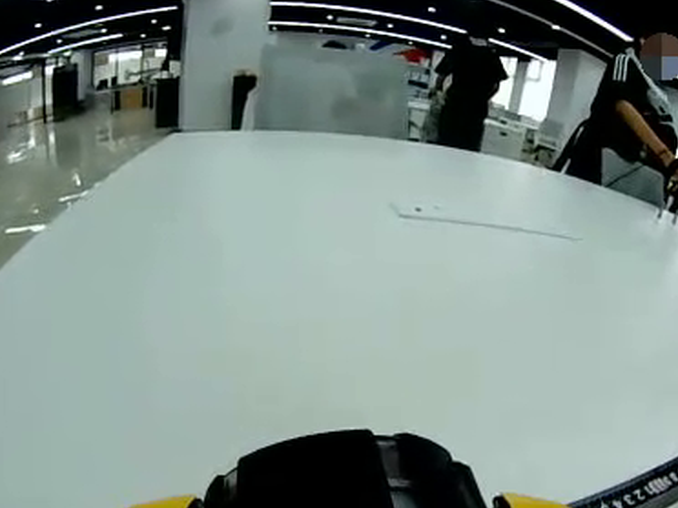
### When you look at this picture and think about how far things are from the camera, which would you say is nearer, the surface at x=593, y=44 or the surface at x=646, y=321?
The surface at x=646, y=321.

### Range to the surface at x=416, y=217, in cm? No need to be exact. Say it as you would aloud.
Fifty-one centimetres.

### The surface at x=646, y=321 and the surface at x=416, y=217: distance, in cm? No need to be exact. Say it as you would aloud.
Thirty-two centimetres.

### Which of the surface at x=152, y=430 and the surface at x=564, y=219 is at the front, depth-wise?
The surface at x=152, y=430.

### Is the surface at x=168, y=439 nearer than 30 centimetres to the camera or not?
Yes.

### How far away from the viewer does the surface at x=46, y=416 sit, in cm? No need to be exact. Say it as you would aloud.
Eighteen centimetres.

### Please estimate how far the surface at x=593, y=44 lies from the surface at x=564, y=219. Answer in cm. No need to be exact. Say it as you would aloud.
Six hundred twenty-three centimetres.

